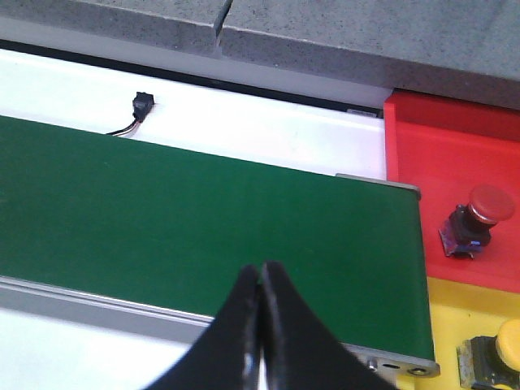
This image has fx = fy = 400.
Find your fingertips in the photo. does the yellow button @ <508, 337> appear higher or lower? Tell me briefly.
The yellow button @ <508, 337> is lower in the photo.
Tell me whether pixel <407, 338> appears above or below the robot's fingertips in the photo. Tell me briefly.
Pixel <407, 338> appears below the robot's fingertips in the photo.
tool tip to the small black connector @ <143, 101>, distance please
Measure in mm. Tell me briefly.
424 mm away.
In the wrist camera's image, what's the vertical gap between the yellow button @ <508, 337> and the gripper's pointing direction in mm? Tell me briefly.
About 128 mm down.
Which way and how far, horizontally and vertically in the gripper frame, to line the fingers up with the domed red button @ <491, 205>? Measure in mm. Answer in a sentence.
The gripper should go 200 mm right and 69 mm down.
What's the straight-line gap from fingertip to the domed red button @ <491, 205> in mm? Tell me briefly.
Around 311 mm, I'd say.
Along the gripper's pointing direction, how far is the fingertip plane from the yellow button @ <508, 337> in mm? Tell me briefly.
131 mm in the pointing direction.
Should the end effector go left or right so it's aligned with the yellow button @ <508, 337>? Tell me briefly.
Looks like right.
